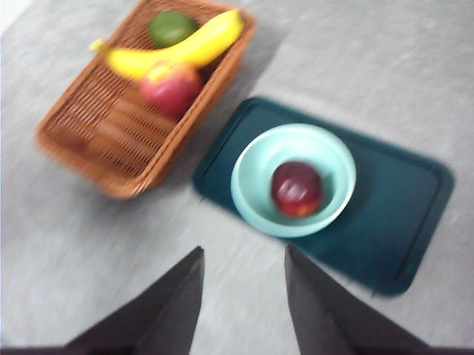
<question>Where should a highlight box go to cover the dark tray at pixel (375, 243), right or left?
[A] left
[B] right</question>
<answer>B</answer>
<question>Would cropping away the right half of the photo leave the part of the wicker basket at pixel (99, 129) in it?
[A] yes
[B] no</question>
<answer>A</answer>
